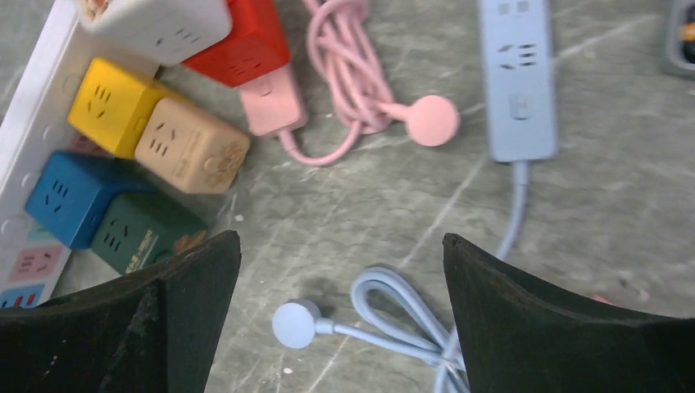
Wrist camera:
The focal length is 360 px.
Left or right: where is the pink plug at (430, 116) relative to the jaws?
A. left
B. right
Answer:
B
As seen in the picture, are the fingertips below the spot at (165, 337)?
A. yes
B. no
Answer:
B
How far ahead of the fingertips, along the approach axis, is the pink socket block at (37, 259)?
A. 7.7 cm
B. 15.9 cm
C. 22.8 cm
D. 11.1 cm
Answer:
A
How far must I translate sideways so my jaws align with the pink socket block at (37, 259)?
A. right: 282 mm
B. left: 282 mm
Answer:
B
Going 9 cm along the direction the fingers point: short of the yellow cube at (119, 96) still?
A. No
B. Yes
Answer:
B
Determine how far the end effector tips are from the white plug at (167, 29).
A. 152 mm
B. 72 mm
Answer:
A
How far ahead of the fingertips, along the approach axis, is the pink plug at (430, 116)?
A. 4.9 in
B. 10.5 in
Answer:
A
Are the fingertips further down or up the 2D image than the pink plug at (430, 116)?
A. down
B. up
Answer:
A
